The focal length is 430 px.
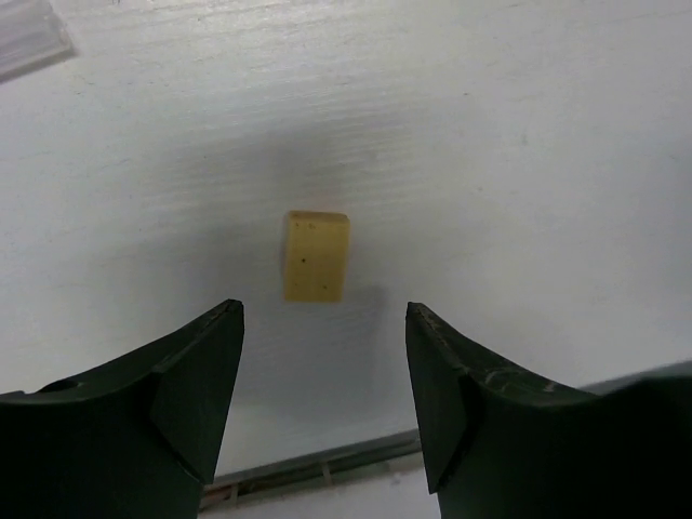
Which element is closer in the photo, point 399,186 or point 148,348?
point 148,348

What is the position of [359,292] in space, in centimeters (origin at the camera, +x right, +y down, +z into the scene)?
(0.9, 1.2, 17.7)

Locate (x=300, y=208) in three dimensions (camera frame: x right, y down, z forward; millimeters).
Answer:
(-14, -21, 158)

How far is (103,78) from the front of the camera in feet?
0.429

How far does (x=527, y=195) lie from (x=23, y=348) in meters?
0.209

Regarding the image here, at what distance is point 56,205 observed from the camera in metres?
0.145

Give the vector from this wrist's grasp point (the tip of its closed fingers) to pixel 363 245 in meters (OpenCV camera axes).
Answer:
(0.016, -0.024, 0.019)

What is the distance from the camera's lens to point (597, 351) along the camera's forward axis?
0.212m

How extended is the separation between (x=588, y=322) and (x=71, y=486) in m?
0.213

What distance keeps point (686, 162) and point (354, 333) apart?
155 millimetres

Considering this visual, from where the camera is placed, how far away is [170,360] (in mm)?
91

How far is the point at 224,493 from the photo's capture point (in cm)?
21.8

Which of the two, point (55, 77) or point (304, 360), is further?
point (304, 360)

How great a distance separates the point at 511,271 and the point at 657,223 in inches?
2.69

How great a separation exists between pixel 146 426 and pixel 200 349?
2.9 cm

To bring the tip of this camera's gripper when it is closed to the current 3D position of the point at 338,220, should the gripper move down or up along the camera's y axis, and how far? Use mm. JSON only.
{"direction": "up", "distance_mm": 33}

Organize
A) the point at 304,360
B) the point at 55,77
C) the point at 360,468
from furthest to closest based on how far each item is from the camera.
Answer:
1. the point at 360,468
2. the point at 304,360
3. the point at 55,77

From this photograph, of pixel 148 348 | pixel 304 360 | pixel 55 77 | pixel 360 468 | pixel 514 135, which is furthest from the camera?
pixel 360 468

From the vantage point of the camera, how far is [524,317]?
19.5 cm

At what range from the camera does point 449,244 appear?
0.173m

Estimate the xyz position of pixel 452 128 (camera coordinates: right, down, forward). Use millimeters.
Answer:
(42, -49, 153)

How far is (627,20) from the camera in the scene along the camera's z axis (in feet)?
0.479

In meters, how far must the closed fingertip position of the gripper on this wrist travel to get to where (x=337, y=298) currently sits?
0.014

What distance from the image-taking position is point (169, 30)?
12.8 cm

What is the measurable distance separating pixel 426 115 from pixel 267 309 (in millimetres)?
96

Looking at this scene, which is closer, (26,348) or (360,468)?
(26,348)

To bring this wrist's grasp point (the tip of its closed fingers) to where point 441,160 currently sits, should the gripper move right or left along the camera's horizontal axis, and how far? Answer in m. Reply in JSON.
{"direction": "right", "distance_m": 0.044}
